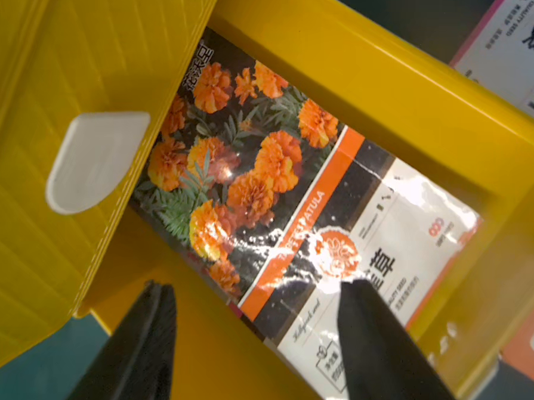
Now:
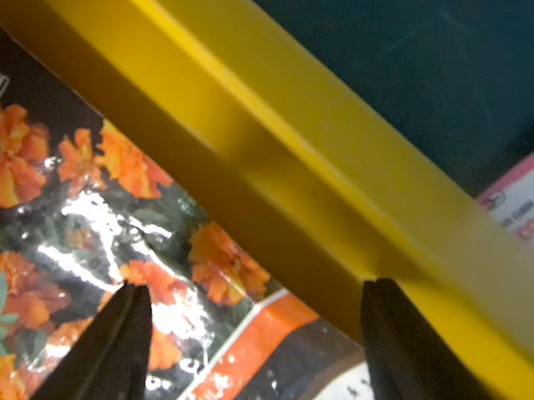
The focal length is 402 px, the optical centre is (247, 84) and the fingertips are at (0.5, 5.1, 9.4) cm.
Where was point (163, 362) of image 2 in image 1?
[288, 189]
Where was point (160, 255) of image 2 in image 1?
[285, 126]
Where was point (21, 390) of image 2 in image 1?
[216, 219]
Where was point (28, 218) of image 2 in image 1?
[220, 117]
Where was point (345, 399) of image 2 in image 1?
[388, 194]
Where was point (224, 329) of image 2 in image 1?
[319, 162]
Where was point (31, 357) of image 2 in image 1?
[221, 199]
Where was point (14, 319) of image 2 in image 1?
[212, 178]
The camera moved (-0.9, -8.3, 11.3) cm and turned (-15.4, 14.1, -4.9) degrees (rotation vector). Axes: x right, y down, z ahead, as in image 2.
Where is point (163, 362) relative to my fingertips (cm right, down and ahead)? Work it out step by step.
In image 1: (288, 189)
Lens distortion: small
With the camera's turn undone = (288, 189) rotated by (15.4, -14.1, 4.9) degrees = (184, 77)
Disparity in y = 77 - 362 = -285 px
Pixels from centre = 77 - 84 = -7 px
Depth = (focal length × move down - pixels from centre × move ahead) / disparity = (402 × (-8.3) - (-7) × 11.3) / (-285) = (-3336.6 - (-79.1)) / (-285) = -3257.5 / (-285) = 11.4 cm
Right of the camera ≈ -2.4 cm
Down from the camera ≈ 7.4 cm
From the fingertips = (right, down, depth) - fingertips = (-2.4, 7.4, 11.4) - (0.5, 5.1, 9.4) = (-2.9, 2.3, 2.0) cm
Would closing now pinch that exact spot? no
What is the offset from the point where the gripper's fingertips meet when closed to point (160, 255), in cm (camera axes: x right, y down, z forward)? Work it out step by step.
In image 1: (285, 126)
Lens distortion: small
With the camera's turn undone = (285, 126) rotated by (15.4, -14.1, 4.9) degrees = (186, 15)
Disparity in y = 15 - 255 = -240 px
Pixels from centre = 15 - 84 = -69 px
Depth = (focal length × move down - pixels from centre × move ahead) / disparity = (402 × (-8.3) - (-69) × 11.3) / (-240) = (-3336.6 - (-779.7)) / (-240) = -2556.9 / (-240) = 10.7 cm
Right of the camera ≈ -2.3 cm
Down from the camera ≈ 4.2 cm
From the fingertips = (right, down, depth) - fingertips = (-2.3, 4.2, 10.7) - (0.5, 5.1, 9.4) = (-2.8, -0.9, 1.3) cm
Would closing now pinch that exact spot? maybe
